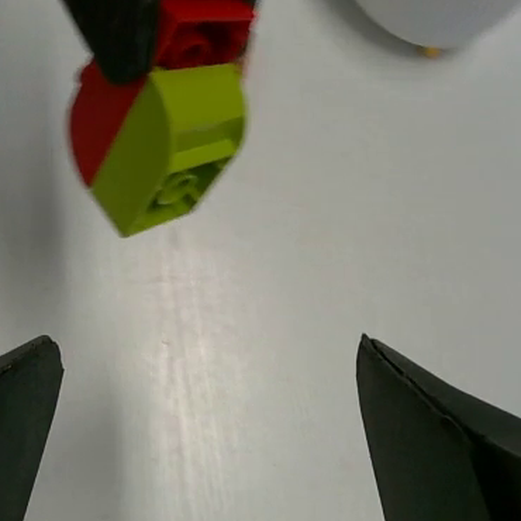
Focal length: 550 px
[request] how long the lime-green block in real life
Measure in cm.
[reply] 5.4 centimetres
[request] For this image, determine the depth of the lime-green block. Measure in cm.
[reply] 14.0 centimetres
